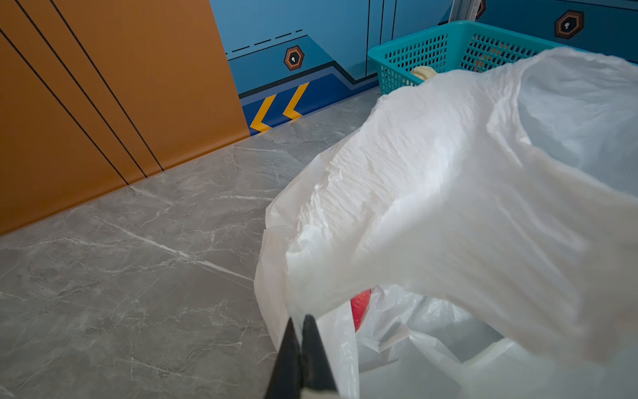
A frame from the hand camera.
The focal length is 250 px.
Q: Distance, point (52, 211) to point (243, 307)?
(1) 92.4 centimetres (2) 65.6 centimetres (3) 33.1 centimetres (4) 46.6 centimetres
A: 4
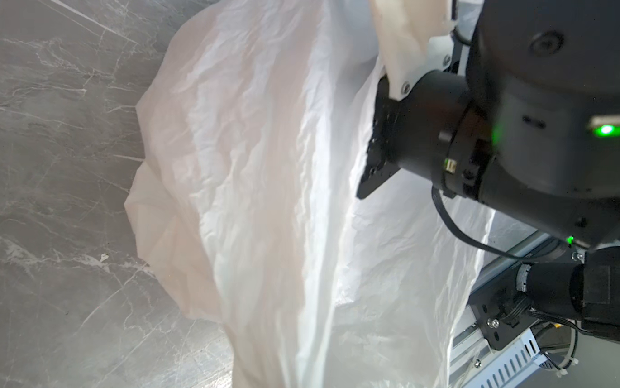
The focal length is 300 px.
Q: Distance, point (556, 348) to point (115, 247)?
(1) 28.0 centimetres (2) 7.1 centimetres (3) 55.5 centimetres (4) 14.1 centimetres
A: 3
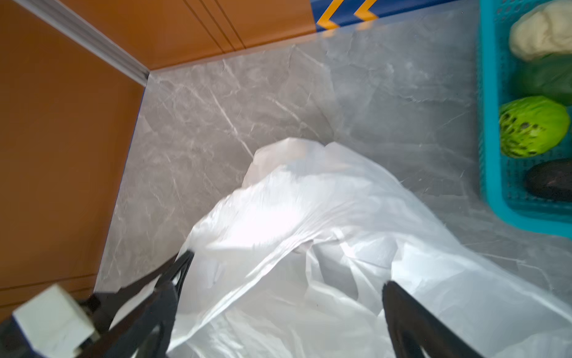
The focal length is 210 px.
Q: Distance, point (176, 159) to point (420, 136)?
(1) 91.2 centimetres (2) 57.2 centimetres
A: 2
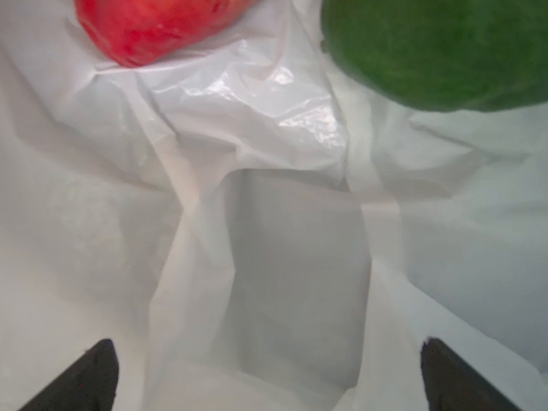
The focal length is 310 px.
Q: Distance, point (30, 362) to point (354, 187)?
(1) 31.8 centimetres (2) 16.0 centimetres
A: 2
